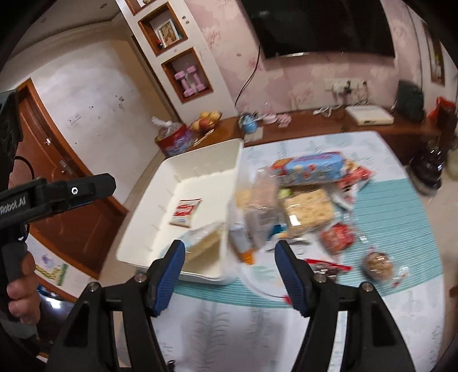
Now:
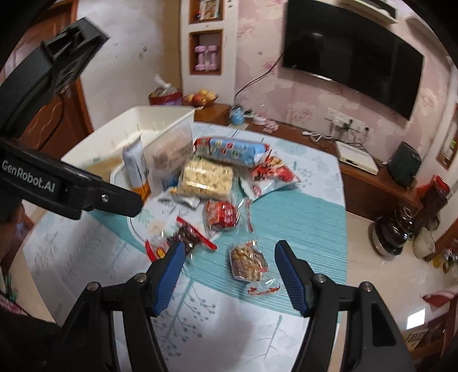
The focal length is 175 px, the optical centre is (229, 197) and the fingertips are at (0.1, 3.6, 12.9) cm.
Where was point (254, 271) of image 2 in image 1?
[389, 270]
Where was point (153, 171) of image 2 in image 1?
[259, 228]
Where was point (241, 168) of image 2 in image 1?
[327, 184]
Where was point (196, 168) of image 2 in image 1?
[296, 205]
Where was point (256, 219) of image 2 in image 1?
[363, 225]
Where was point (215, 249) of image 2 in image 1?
[351, 269]
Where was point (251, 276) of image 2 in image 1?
[389, 275]
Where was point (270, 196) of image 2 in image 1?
[359, 198]
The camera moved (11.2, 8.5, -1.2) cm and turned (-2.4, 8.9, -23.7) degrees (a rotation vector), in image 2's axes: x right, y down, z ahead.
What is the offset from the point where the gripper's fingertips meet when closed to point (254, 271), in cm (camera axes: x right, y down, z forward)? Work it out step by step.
In image 1: (389, 270)
Lens distortion: too large to triangulate
Depth ≈ 20.1 cm
Right of the camera ≈ 3.0 cm
Down from the camera ≈ 9.1 cm
From the fingertips = (right, down, depth) − fingertips = (3.0, 9.1, 20.1) − (0.1, 3.6, 12.9) = (2.9, 5.5, 7.2) cm
Between the fingers? no
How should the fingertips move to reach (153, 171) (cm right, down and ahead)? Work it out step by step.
In image 1: (259, 228)
Lens distortion: too large to triangulate
Depth ≈ 27.2 cm
Right of the camera ≈ -12.8 cm
Down from the camera ≈ -4.3 cm
From the fingertips = (right, down, depth) − fingertips = (-12.8, -4.3, 27.2) − (0.1, 3.6, 12.9) = (-12.9, -7.9, 14.3) cm
Between the fingers? no
